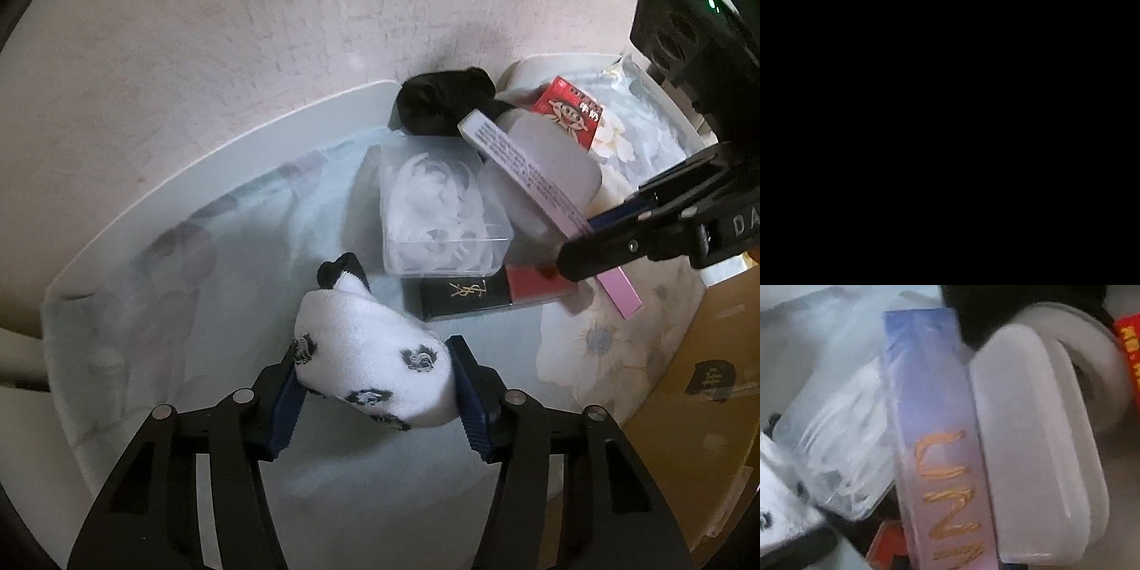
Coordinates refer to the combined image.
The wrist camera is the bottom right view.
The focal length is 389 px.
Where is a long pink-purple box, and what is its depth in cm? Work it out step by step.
Position in the image: (950, 482)
Endpoints: (903, 523), (991, 508)
Span in the image = sqrt((991 - 903)**2 + (523 - 508)**2) = 89 px
Real span ~ 2.6 cm
Distance = focal length * real span / span in the image = 389 * 2.6 / 89 = 11.4 cm
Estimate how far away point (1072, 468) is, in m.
0.086
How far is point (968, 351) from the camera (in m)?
0.119
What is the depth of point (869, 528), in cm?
16.3
